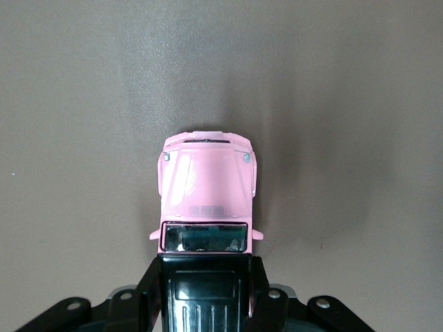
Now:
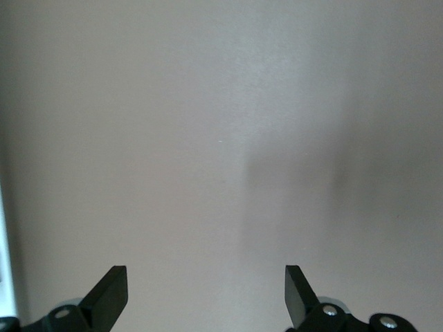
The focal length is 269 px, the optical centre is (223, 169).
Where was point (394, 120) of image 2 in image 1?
[289, 99]
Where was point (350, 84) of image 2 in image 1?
[210, 45]
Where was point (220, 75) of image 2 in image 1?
out of view
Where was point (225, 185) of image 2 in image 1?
[44, 245]
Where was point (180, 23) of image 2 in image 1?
out of view
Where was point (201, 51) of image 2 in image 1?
out of view
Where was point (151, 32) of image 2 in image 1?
out of view
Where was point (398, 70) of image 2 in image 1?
[280, 15]
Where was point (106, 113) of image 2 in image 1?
out of view
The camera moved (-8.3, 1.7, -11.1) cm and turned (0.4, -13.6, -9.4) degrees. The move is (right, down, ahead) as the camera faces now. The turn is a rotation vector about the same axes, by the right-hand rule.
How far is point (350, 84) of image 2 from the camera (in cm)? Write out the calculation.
Same point in image 1: (210, 45)
Lens distortion: small
Corrected for the turn = (210, 45) rotated by (-0.4, 13.6, 9.4) degrees = (295, 49)
Disparity in x = 295 − 350 = -55 px
Pixels from centre = 295 − 223 = 72 px
Depth = (focal length × move right − pixels from centre × move ahead) ÷ disparity = (269 × (-8.3) − 72 × (-11.1)) ÷ (-55) = (-2232.7 − (-799.2)) ÷ (-55) = -1433.5 ÷ (-55) = 26.1 cm
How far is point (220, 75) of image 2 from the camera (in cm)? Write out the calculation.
Same point in image 1: out of view, so can't triangulate
Depth by eye ≈ 28.6 cm
